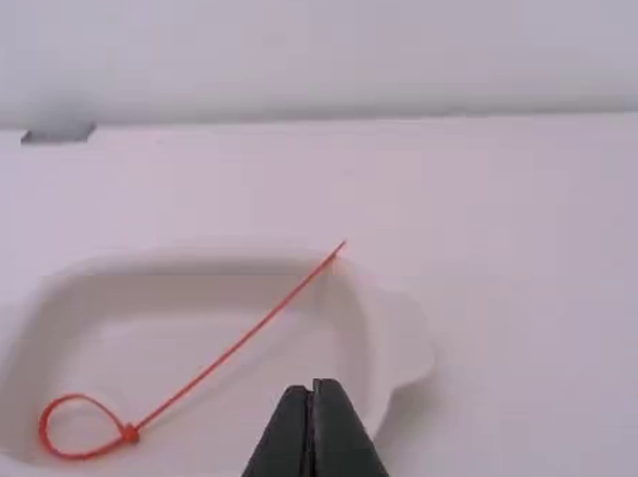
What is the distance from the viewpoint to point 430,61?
54.4cm

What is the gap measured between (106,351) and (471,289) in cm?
22.8

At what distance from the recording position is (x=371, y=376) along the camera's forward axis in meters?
0.266

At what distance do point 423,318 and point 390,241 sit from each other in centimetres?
9.1

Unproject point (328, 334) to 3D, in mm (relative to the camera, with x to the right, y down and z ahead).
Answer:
(6, 55, 326)

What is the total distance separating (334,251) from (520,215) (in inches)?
5.85

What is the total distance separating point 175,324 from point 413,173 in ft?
0.793

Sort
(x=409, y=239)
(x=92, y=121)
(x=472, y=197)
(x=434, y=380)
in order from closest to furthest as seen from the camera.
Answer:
(x=434, y=380)
(x=409, y=239)
(x=472, y=197)
(x=92, y=121)

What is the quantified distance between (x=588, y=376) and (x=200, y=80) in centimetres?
42.8

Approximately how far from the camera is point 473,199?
0.444m

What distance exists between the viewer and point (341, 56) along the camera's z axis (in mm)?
538

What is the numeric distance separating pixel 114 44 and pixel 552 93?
446mm

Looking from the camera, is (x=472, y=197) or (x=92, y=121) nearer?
(x=472, y=197)

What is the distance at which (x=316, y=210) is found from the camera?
0.433m

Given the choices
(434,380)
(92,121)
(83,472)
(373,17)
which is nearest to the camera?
(83,472)

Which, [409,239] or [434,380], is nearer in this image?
[434,380]

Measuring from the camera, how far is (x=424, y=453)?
0.891ft

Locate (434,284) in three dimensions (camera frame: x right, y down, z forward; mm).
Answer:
(76, 30, 366)

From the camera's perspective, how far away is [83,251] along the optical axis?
15.57 inches

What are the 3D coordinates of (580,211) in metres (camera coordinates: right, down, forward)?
(0.203, -0.021, 0.428)

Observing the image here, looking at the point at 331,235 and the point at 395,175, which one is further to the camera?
the point at 395,175

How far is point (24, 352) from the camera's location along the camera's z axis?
0.283m

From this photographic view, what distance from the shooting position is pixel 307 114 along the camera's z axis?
57.4 cm
